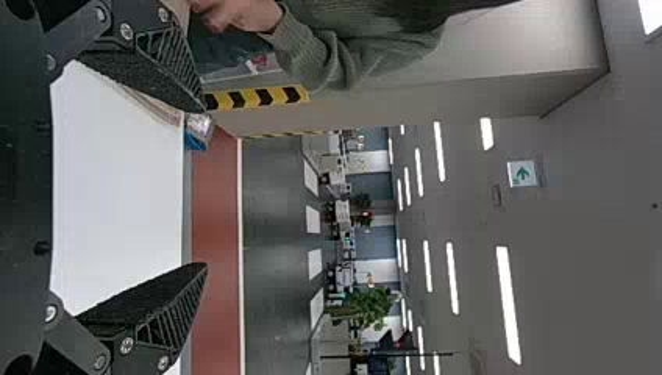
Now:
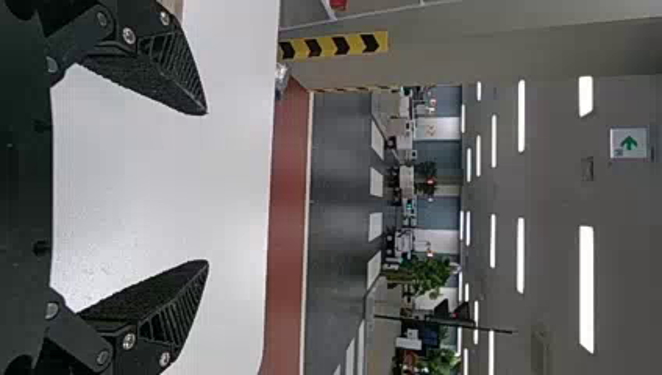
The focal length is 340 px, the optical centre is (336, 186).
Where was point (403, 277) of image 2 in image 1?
[347, 312]
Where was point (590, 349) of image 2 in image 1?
[518, 361]
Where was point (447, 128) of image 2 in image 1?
[377, 161]
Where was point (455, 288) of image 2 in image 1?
[398, 316]
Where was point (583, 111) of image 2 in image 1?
[486, 146]
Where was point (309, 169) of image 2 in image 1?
[241, 215]
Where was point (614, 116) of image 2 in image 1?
[510, 150]
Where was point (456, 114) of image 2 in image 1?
[384, 148]
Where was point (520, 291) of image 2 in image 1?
[456, 312]
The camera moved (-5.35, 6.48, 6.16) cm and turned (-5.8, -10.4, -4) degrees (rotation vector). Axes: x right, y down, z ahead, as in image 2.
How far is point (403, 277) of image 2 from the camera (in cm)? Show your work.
In image 1: (347, 312)
Lens distortion: small
Corrected for the turn = (347, 312) rotated by (5.8, 10.4, 4) degrees = (401, 279)
Disparity in x = 401 − 403 = -2 px, too small to triangulate
Depth ≈ 852.9 cm
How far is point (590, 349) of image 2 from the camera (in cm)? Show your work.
In image 1: (518, 361)
Lens distortion: small
Corrected for the turn = (518, 361) rotated by (5.8, 10.4, 4) degrees = (581, 352)
Disparity in x = 581 − 590 = -9 px, too small to triangulate
Depth ≈ 331.7 cm
